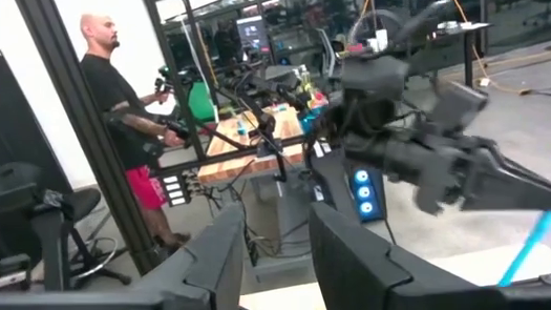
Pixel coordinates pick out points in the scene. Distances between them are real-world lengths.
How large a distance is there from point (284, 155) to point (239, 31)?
1.935 metres

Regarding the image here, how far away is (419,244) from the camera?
207.7 centimetres

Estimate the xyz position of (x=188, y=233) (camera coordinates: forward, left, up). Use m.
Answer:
(2.707, 0.707, -0.636)

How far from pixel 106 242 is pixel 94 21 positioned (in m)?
1.778

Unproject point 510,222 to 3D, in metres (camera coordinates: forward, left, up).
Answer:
(2.088, -1.377, -0.396)

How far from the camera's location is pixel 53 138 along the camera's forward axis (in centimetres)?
323.2

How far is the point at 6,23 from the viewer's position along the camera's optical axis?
9.628ft

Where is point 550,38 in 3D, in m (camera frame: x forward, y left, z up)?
(5.033, -3.806, 1.614)

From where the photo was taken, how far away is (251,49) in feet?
10.084

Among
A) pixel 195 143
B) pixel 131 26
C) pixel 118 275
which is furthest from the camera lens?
pixel 131 26

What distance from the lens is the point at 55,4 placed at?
16.63 inches

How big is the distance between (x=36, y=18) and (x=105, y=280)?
237.8 centimetres

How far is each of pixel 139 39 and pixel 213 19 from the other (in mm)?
998

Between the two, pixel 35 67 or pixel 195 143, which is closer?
pixel 195 143

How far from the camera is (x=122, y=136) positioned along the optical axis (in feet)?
5.593

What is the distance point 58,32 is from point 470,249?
214.8 cm

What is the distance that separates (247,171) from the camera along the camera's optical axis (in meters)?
1.611

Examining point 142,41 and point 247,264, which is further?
point 142,41

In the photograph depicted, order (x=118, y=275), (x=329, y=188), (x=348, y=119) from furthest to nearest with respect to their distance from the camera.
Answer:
(x=118, y=275)
(x=329, y=188)
(x=348, y=119)

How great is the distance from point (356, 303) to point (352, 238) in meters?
0.014

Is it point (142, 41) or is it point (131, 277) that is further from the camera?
point (142, 41)

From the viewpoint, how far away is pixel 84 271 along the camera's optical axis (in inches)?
92.93

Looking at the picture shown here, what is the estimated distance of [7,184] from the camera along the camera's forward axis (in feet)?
6.871
